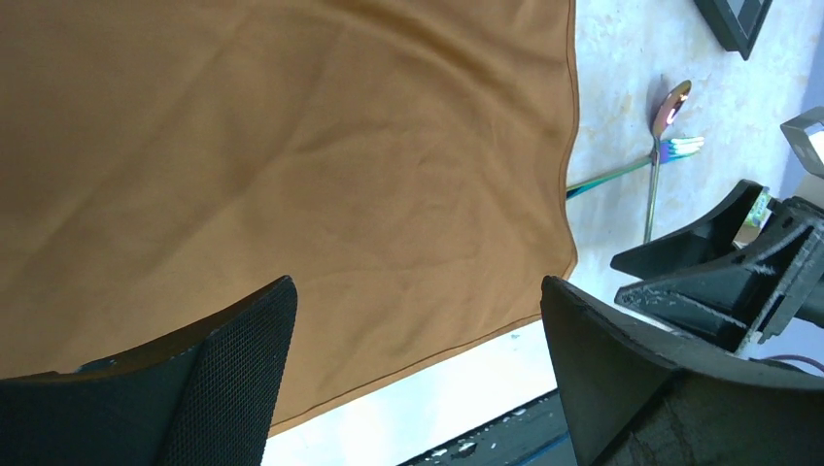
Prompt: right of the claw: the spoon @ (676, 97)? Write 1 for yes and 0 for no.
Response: 1

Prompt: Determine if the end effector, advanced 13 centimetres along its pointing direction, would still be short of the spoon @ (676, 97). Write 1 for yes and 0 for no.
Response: 1

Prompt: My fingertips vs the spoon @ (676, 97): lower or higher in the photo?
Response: lower

